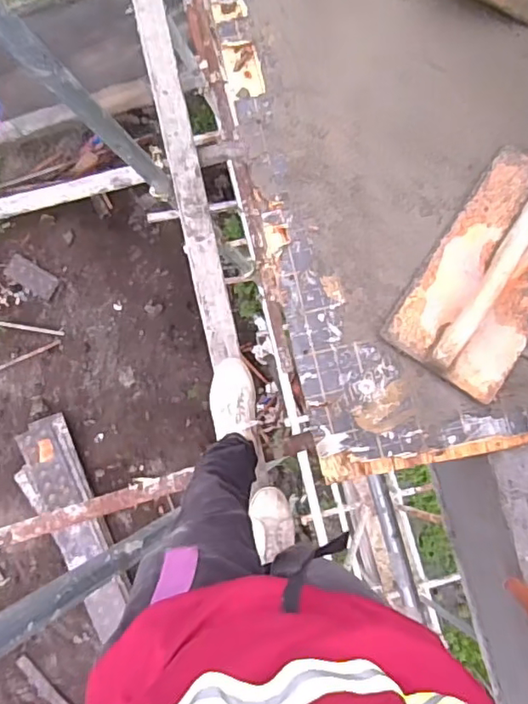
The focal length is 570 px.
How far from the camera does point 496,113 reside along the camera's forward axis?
73.2cm

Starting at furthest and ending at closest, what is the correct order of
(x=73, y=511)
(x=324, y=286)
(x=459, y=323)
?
(x=73, y=511)
(x=324, y=286)
(x=459, y=323)

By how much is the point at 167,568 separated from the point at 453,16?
30.49 inches

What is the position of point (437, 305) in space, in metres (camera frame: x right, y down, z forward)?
(0.211, -0.056, 0.687)

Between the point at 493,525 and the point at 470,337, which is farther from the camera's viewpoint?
the point at 493,525

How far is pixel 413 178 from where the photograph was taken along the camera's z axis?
0.72 meters

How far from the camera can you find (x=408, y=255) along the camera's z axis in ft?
2.32

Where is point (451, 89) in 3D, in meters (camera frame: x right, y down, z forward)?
(0.243, -0.339, 0.736)

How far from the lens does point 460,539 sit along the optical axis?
37.32 inches

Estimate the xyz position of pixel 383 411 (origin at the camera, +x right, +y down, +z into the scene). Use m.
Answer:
(0.147, 0.072, 0.698)

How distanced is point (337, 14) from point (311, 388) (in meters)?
0.48

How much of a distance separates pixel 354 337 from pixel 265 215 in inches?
7.42

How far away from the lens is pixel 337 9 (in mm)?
735

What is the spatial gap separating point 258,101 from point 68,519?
43.14 inches

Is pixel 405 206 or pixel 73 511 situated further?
pixel 73 511

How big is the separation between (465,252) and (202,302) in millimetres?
823

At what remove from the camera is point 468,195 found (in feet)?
2.32

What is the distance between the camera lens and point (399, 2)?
29.01 inches

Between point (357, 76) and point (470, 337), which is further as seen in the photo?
point (357, 76)

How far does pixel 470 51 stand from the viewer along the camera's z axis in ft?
2.42

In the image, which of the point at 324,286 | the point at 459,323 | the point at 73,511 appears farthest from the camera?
the point at 73,511

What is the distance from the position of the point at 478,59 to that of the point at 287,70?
24.8 centimetres

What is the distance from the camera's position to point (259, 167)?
72.1cm
